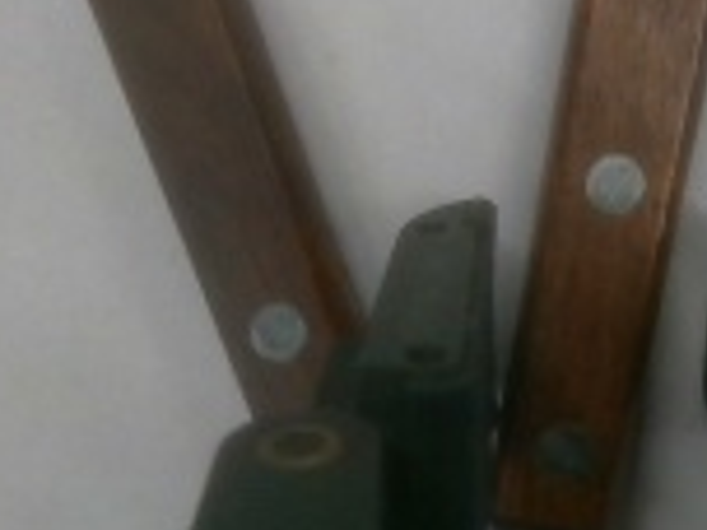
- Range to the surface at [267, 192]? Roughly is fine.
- 11 cm.
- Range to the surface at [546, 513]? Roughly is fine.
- 10 cm.
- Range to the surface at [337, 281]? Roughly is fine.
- 11 cm.
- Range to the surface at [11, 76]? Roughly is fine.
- 12 cm.
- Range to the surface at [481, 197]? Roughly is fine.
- 11 cm.
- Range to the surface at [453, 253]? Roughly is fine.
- 10 cm.
